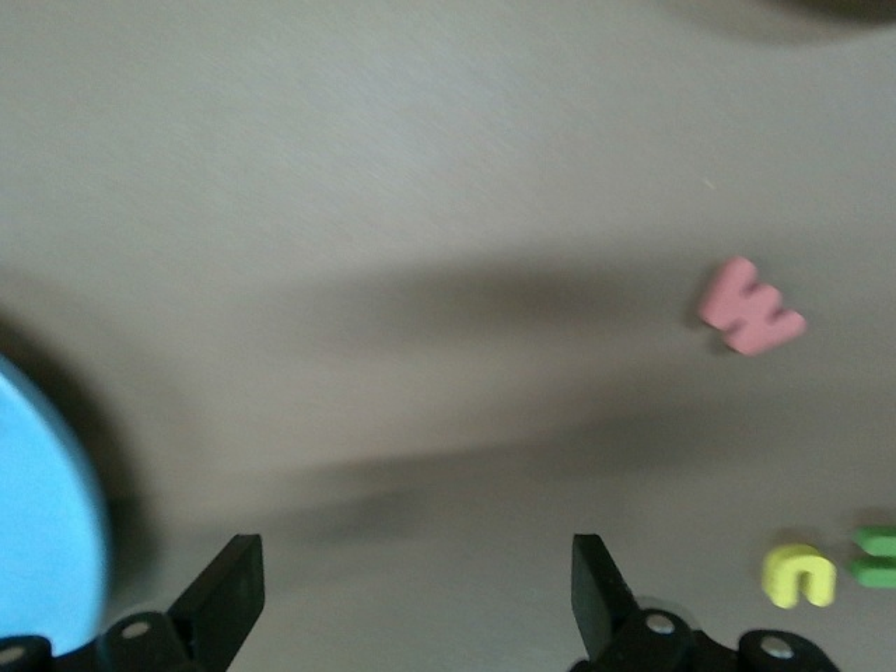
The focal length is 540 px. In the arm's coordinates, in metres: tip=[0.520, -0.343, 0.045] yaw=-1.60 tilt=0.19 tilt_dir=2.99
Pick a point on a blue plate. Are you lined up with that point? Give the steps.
Blue plate: pixel (53, 532)
Spot straight below the gripper: (429, 464)
Offset right in the picture: about -0.149 m
Offset up in the picture: about -0.024 m
Picture right, in the arm's axes = (cos(yaw), sin(yaw)) = (cos(-1.60), sin(-1.60)) = (-0.029, -1.000)
Picture up, in the arm's axes = (-sin(yaw), cos(yaw)) = (1.000, -0.029)
Move = offset right * picture right + offset up * picture up = -0.149 * (-0.029, -1.000) + (-0.024) * (1.000, -0.029) = (-0.020, 0.150) m
New position = tip + move = (0.520, -0.343) + (-0.020, 0.150) = (0.500, -0.193) m
Length of the move = sqrt((-0.020)^2 + 0.150^2) = 0.151 m
Lined up (within 0.02 m)? 0.151 >= 0.02, so no
